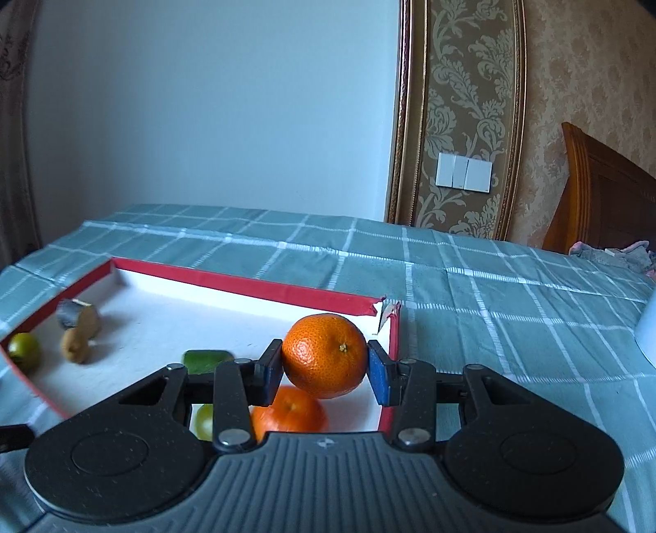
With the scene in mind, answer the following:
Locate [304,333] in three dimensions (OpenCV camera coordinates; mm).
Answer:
(-9, 25, 127)

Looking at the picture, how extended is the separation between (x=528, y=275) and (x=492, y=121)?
0.521 metres

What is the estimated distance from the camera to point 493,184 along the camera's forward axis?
0.761m

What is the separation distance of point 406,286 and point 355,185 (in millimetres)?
524

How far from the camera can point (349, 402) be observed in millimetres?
202

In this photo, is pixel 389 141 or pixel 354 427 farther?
pixel 389 141

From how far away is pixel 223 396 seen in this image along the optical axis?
0.235 ft

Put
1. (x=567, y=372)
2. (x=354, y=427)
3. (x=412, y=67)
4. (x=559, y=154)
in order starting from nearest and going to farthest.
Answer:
(x=354, y=427), (x=567, y=372), (x=412, y=67), (x=559, y=154)

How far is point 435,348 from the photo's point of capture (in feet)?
0.850

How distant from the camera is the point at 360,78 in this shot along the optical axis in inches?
27.06

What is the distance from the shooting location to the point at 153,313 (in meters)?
0.268

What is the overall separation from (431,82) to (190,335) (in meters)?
0.762

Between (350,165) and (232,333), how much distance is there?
0.654 meters

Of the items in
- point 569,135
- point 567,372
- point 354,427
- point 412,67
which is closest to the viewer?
point 354,427

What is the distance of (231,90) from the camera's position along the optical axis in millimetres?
681

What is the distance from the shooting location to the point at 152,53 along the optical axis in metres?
0.599

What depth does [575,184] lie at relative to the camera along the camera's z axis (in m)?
0.716

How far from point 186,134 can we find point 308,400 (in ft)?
2.650

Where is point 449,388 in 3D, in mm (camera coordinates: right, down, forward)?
(38, 36, 85)

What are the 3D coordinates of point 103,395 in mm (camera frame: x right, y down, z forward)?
(-169, 93, 174)

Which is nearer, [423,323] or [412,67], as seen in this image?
[423,323]

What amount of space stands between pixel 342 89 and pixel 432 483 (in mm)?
836

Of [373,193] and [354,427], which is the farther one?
[373,193]
